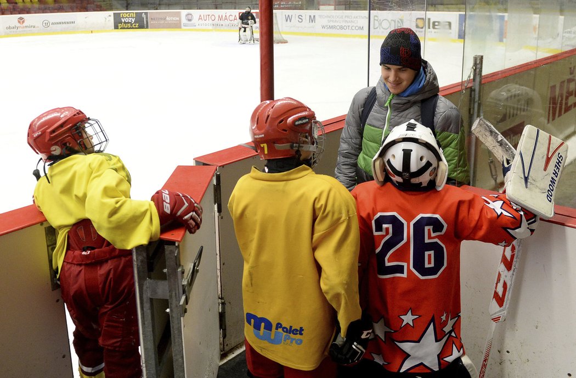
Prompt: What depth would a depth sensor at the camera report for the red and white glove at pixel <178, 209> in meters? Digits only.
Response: 3.19

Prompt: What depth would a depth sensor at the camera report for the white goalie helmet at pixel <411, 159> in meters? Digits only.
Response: 3.03

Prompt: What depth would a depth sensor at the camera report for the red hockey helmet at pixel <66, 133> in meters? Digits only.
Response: 3.48

